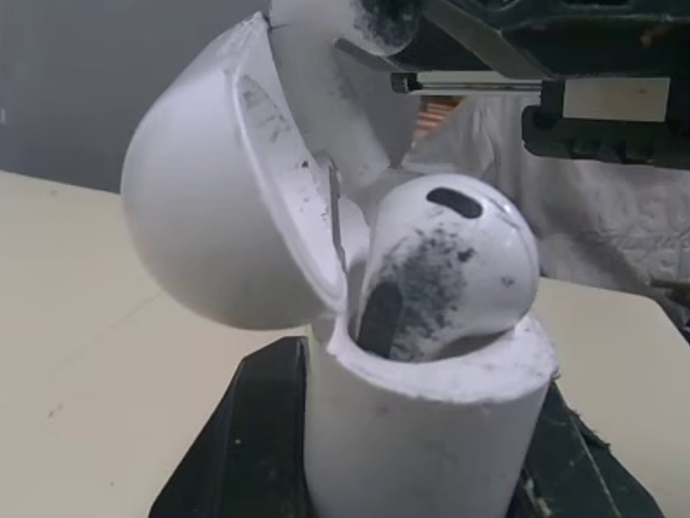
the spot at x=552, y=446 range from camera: 0.067 metres
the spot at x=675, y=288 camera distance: 0.867 metres
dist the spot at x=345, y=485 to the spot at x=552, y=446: 0.021 metres
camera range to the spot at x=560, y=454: 0.065 metres
